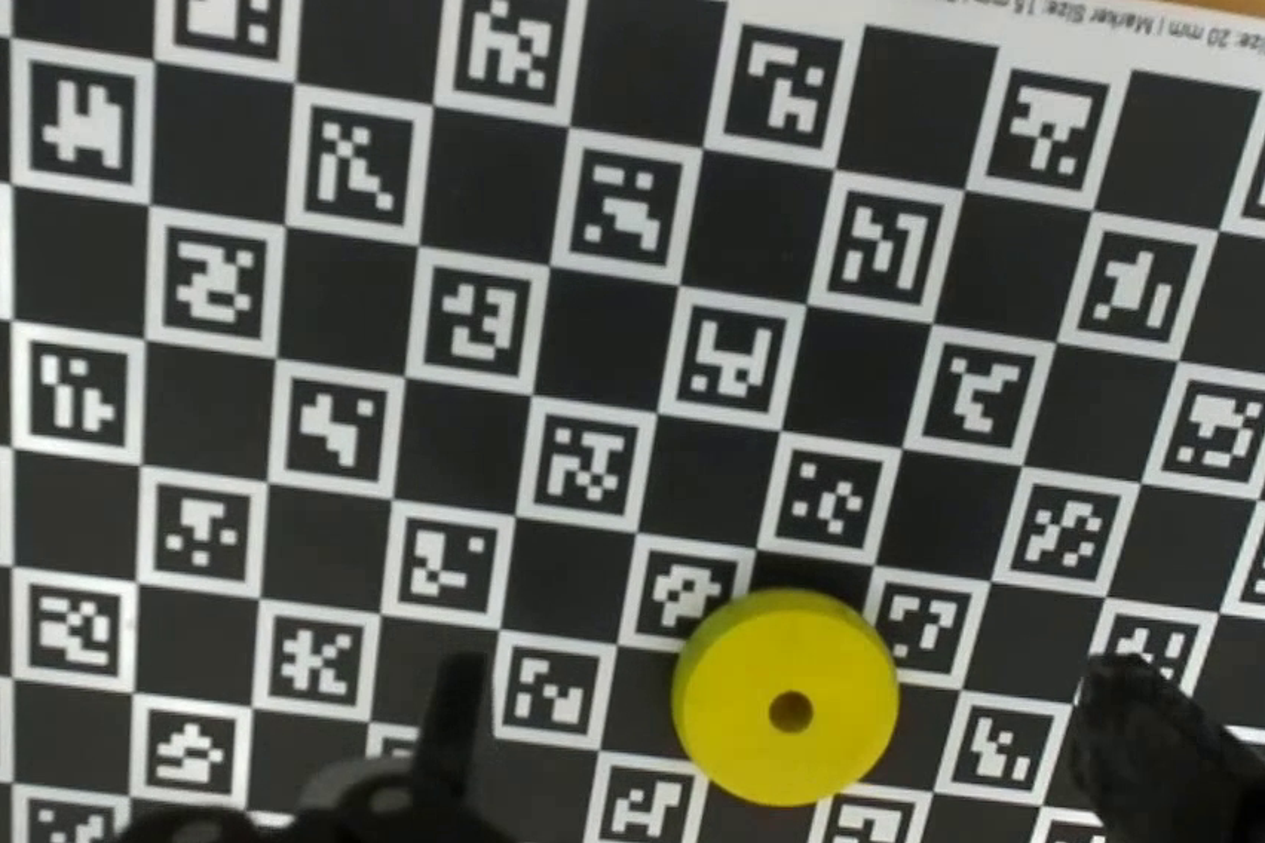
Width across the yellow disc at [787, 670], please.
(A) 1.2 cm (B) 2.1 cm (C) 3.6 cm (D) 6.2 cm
C
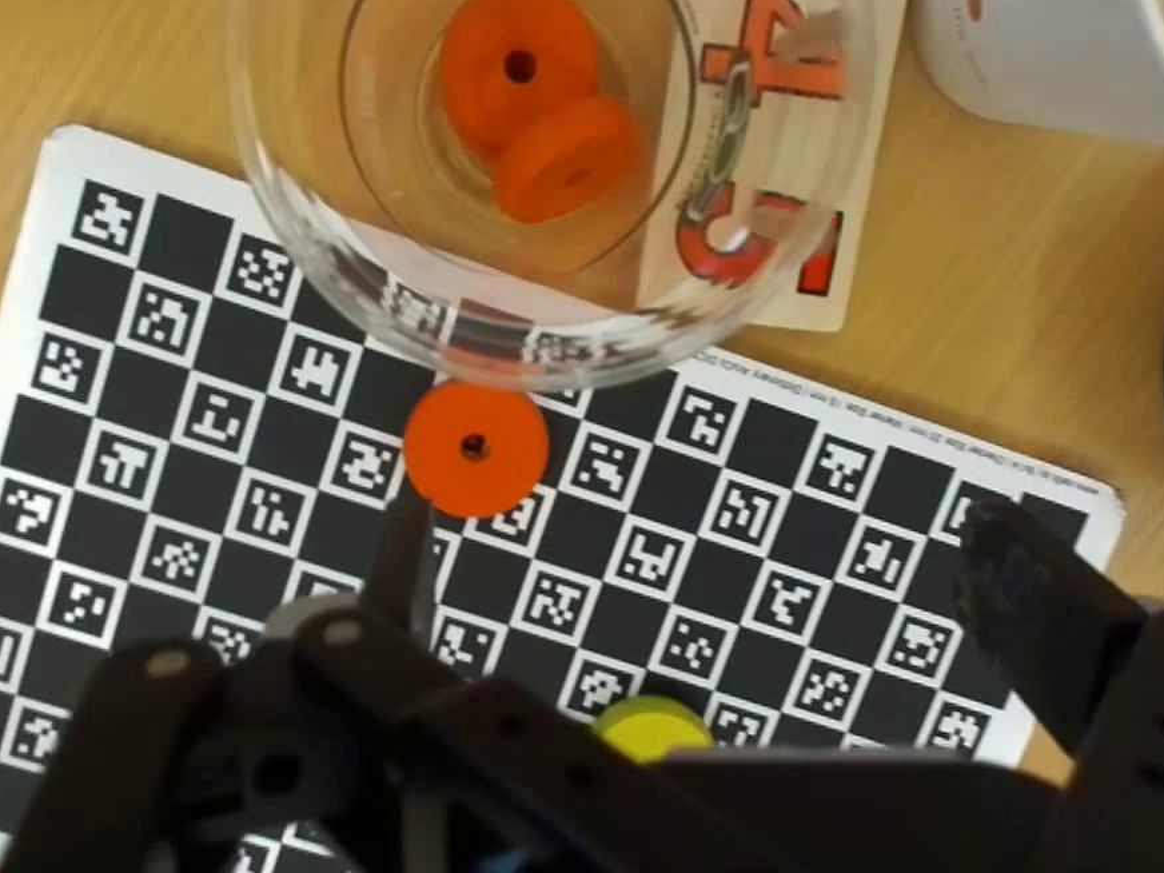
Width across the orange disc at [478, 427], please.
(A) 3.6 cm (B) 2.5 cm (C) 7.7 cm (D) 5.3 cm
A
